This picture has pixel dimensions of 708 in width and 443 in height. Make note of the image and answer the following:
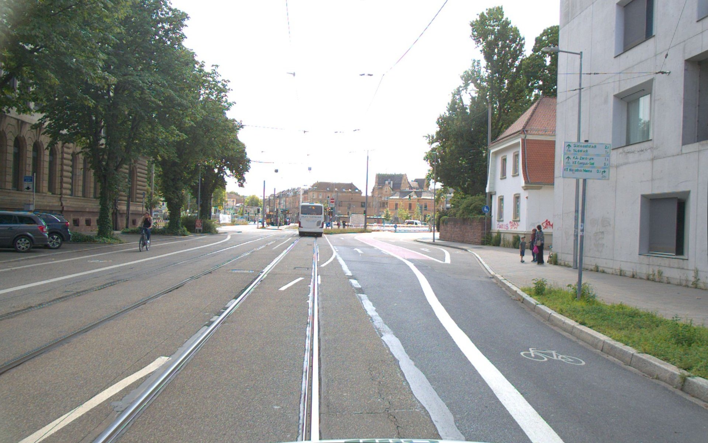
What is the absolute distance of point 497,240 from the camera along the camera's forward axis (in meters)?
48.1

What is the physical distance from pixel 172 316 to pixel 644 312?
8390mm

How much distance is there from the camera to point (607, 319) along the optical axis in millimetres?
10241

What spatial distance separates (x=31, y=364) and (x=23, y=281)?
8.48 m

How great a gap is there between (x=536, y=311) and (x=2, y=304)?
10027 mm

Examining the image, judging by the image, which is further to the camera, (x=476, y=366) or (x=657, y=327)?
(x=657, y=327)

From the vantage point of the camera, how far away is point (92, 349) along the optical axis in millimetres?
6858

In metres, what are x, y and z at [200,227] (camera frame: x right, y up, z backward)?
(-15.06, -0.82, -56.35)

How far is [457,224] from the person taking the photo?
195 feet

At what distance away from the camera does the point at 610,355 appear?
827 cm

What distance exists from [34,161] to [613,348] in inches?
1474

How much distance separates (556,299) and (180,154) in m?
39.3

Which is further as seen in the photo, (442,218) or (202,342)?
(442,218)

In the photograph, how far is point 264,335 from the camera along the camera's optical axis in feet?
26.2

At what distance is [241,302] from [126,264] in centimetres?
900

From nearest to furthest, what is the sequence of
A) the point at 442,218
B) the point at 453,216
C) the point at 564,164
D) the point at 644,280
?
the point at 564,164 < the point at 644,280 < the point at 453,216 < the point at 442,218

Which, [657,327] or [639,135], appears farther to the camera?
[639,135]

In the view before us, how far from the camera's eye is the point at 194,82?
32.5 metres

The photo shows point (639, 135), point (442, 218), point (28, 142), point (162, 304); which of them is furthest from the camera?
point (442, 218)

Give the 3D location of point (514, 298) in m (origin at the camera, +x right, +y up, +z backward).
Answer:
(3.78, -1.88, -14.55)

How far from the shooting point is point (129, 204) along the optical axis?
5101 cm

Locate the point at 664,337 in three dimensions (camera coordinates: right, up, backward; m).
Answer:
(4.39, -1.64, -8.58)

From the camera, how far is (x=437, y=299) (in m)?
13.3
